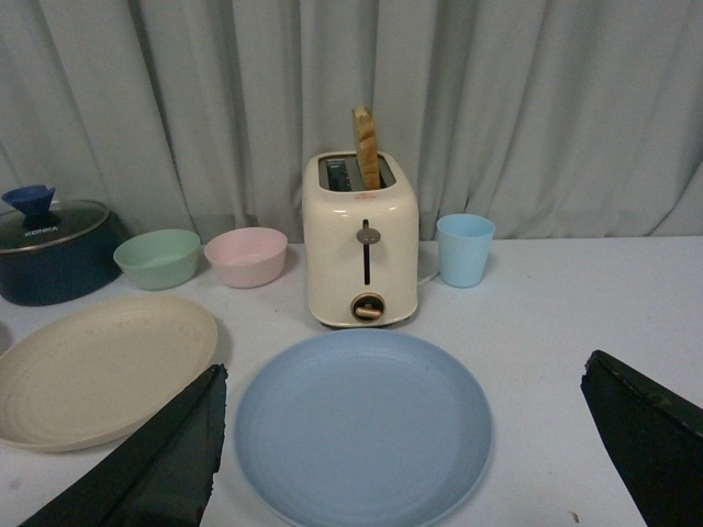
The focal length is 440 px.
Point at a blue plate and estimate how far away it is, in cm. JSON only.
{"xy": [363, 425], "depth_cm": 39.5}
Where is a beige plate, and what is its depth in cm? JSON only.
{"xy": [99, 368], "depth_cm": 46.6}
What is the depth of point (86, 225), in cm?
59.1
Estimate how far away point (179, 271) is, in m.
0.60
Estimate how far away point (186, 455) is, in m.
0.08
